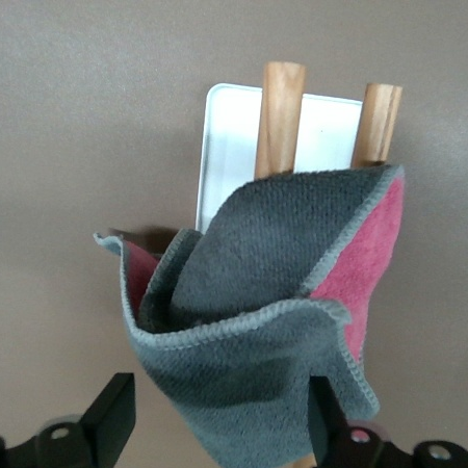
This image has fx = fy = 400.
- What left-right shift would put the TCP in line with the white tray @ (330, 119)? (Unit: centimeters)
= 6.4 to the right
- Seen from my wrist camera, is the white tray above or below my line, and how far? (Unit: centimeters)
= 14.1 up
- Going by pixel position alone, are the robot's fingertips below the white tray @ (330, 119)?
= yes
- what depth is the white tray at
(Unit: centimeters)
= 26.0
